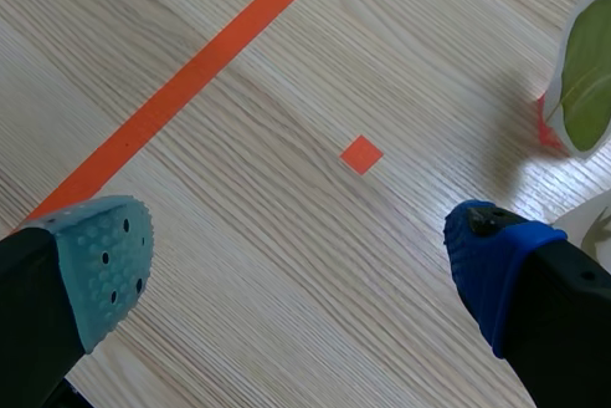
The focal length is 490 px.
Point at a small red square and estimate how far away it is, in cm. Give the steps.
Pixel: (363, 154)
Edges: (350, 166), (372, 144)
Size in the image = √((372 − 350)² + (166 − 144)²) = 31 px
Physical size ≈ 2.0 cm
Distance from the camera = focal length × physical size ÷ size in the image = 490 × 2.0 ÷ 31 = 31.6 cm
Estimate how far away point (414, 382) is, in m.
0.282
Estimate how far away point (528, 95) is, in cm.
33.0
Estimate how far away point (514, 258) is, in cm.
9.5
